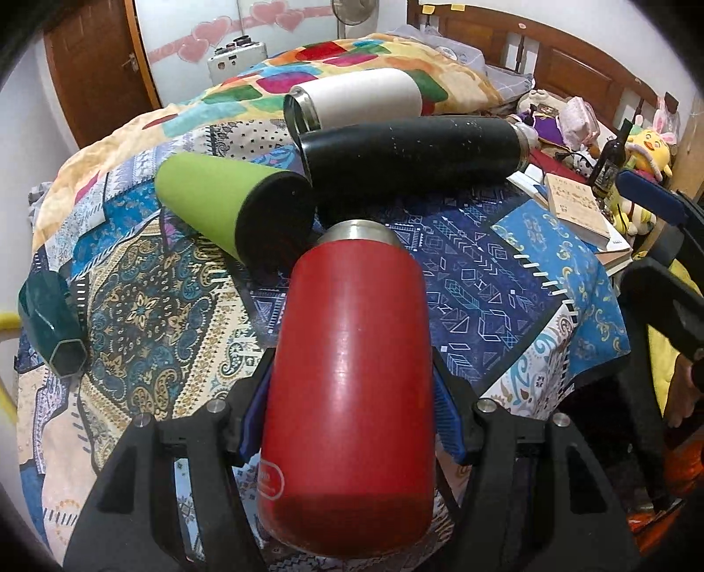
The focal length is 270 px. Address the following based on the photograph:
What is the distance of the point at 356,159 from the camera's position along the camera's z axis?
6.55 inches

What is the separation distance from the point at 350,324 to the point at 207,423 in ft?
0.180

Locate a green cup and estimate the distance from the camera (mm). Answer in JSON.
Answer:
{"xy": [220, 198], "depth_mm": 139}

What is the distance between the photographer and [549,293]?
15.4cm

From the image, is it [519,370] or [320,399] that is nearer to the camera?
[320,399]

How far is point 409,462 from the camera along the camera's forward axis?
0.064m

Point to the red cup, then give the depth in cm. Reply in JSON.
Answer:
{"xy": [352, 379], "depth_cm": 7.3}

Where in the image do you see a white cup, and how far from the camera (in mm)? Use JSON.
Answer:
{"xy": [357, 99], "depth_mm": 211}

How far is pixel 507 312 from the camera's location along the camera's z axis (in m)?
0.147

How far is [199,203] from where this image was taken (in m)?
0.153

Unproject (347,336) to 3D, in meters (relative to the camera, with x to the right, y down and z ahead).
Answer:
(-0.002, 0.016, 0.081)

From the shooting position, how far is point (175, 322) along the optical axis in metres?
0.158

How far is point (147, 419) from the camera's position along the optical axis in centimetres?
5.9

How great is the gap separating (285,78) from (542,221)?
731 millimetres

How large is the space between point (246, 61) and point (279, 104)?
1.211 metres

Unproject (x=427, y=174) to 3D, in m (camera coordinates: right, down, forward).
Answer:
(0.056, -0.082, 0.187)

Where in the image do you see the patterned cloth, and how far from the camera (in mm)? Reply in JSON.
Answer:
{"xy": [484, 282], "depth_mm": 162}

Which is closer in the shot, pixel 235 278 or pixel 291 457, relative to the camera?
pixel 291 457

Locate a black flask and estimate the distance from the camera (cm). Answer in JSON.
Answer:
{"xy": [414, 152], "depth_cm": 17.2}

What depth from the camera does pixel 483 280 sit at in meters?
0.163

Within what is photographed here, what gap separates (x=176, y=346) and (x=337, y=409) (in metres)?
0.138

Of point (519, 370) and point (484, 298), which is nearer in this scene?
point (519, 370)
